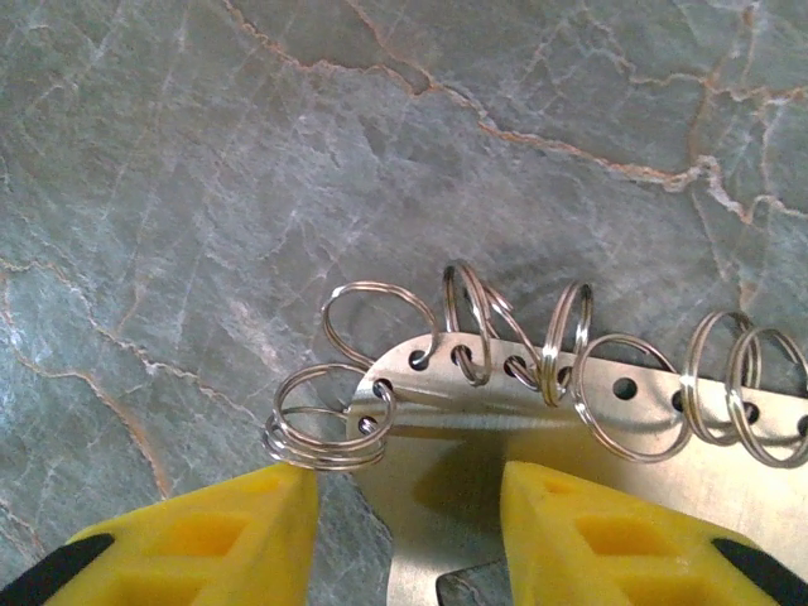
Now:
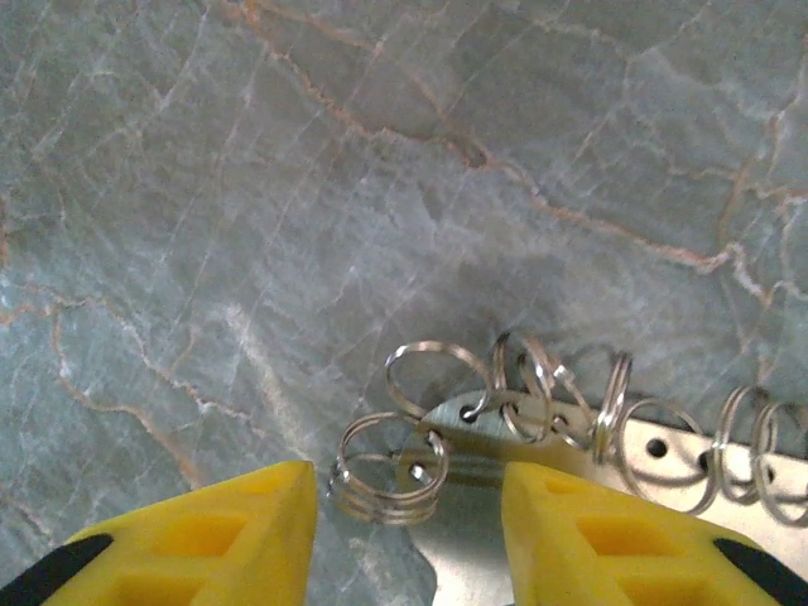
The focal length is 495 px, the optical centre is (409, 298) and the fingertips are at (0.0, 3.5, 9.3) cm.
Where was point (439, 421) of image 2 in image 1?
[388, 370]
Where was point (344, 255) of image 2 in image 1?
[285, 199]
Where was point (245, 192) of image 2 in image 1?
[183, 140]
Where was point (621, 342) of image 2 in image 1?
[583, 275]
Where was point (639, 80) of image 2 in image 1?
out of view
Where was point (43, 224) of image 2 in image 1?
out of view
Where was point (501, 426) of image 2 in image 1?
[453, 371]
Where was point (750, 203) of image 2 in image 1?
[724, 109]
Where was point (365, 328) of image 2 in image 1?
[309, 275]
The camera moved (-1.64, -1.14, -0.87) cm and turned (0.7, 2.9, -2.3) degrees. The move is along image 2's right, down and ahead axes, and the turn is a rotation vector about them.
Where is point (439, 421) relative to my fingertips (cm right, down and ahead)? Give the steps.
Same point in image 1: (388, 370)
Lens distortion: small
Without the rotation = (388, 370) rotated by (-0.7, -2.9, 2.3) degrees = (360, 375)
Disparity in x = 360 - 439 = -79 px
Pixels from centre = 360 - 409 = -49 px
Depth = (focal length * move right - pixels from centre * move ahead) / disparity = (495 * (-1.64) - (-49) * (-0.87)) / (-79) = (-811.8 - 42.63) / (-79) = -854.43 / (-79) = 10.8 cm
Right of the camera = (x - centre x) * depth / focal length = (439 - 409) * 10.8 / 495 = 0.7 cm
Down from the camera = (y - centre y) * depth / focal length = (421 - 298) * 10.8 / 495 = 2.7 cm
From the fingertips = (right, down, depth) - fingertips = (0.7, 2.7, 10.8) - (0.0, 3.5, 9.3) = (0.7, -0.8, 1.5) cm
Between the fingers? no
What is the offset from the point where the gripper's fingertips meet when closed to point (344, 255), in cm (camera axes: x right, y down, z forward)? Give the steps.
Same point in image 1: (285, 199)
Lens distortion: small
Without the rotation = (285, 199) rotated by (-0.7, -2.9, 2.3) degrees = (262, 198)
Disparity in x = 262 - 344 = -82 px
Pixels from centre = 262 - 409 = -147 px
Depth = (focal length * move right - pixels from centre * move ahead) / disparity = (495 * (-1.64) - (-147) * (-0.87)) / (-82) = (-811.8 - 127.89) / (-82) = -939.69 / (-82) = 11.5 cm
Right of the camera = (x - centre x) * depth / focal length = (344 - 409) * 11.5 / 495 = -1.5 cm
Down from the camera = (y - centre y) * depth / focal length = (255 - 298) * 11.5 / 495 = -1.0 cm
From the fingertips = (right, down, depth) - fingertips = (-1.5, -1.0, 11.5) - (0.0, 3.5, 9.3) = (-1.5, -4.5, 2.2) cm
Between the fingers? no
